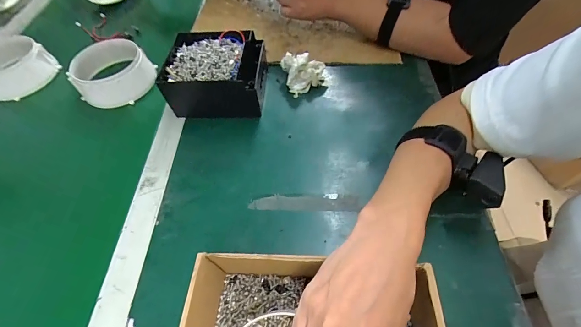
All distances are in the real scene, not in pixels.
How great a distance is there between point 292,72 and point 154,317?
14.76 inches

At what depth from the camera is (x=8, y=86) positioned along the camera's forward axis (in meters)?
0.54

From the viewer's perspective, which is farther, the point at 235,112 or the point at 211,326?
the point at 235,112

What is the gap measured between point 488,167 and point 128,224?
0.41 metres

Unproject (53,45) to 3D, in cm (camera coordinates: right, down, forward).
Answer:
(-53.8, -26.9, 66.2)

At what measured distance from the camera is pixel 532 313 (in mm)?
317

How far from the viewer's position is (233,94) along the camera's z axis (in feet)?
1.35

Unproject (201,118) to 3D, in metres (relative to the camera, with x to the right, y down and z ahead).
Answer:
(-0.138, -0.070, 0.453)

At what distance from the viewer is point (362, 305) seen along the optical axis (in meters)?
0.20

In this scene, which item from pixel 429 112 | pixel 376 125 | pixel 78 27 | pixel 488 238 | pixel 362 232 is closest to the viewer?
pixel 362 232

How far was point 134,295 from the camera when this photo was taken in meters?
0.31

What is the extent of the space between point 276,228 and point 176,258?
0.12 meters

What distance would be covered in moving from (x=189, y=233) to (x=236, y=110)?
19.0 cm

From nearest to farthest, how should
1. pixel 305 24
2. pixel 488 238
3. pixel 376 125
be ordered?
pixel 488 238 < pixel 376 125 < pixel 305 24

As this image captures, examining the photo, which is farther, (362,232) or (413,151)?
(413,151)

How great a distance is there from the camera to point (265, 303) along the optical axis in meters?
0.29

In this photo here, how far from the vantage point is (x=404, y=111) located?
17.31 inches

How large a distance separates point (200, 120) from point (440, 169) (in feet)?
1.12

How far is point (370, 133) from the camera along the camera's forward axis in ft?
1.39

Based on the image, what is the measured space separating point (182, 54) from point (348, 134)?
0.940ft

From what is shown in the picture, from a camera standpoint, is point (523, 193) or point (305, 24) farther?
point (305, 24)

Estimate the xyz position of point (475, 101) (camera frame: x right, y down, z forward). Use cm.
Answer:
(19.4, -6.5, 30.5)

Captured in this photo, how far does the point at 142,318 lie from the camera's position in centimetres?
29.9
